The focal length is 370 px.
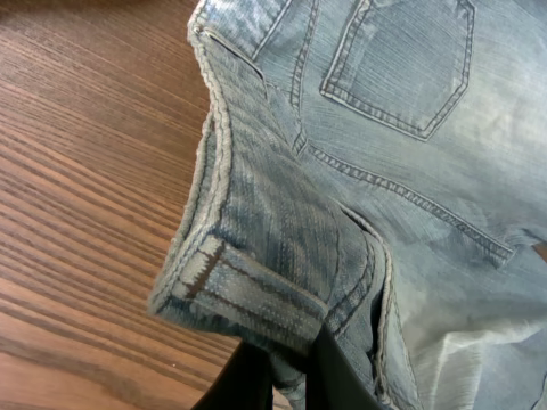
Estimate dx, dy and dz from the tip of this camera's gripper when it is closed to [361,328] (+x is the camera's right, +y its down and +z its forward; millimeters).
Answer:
(67, 65, 198)

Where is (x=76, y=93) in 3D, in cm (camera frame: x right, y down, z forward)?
(-11.4, -6.5, 22.1)

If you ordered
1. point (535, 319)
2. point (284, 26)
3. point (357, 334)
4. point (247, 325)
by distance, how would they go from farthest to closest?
point (535, 319)
point (357, 334)
point (284, 26)
point (247, 325)

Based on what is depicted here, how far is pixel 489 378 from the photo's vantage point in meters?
0.36

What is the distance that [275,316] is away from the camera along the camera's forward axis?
0.08 m

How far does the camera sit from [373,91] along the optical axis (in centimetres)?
27.5

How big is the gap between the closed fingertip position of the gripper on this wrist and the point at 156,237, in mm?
171

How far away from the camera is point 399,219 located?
301 millimetres

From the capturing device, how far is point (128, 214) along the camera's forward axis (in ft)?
0.78

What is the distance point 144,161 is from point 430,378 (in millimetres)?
306

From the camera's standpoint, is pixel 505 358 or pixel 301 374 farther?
pixel 505 358

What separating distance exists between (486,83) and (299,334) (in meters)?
0.31

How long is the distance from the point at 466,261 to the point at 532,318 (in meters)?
0.12

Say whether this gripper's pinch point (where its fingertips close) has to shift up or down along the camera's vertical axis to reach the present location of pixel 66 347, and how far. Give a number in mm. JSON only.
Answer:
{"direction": "down", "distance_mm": 57}

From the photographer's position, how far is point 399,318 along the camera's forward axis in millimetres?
312

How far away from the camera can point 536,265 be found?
0.36m

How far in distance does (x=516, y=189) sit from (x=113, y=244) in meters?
0.34

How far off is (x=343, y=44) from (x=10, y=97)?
0.21 meters

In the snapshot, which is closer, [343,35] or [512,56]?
[343,35]

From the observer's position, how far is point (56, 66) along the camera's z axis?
21.6cm

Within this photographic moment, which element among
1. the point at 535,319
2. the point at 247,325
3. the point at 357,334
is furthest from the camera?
the point at 535,319

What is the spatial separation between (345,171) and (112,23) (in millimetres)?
180

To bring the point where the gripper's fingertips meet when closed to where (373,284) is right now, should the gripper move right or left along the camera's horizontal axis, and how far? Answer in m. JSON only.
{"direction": "right", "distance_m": 0.076}

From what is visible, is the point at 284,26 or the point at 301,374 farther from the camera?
the point at 284,26

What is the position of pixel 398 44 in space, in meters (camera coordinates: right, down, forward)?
(0.094, -0.121, 0.274)

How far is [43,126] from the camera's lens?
0.22 metres

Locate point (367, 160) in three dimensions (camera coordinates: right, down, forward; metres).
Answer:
(0.073, -0.035, 0.285)
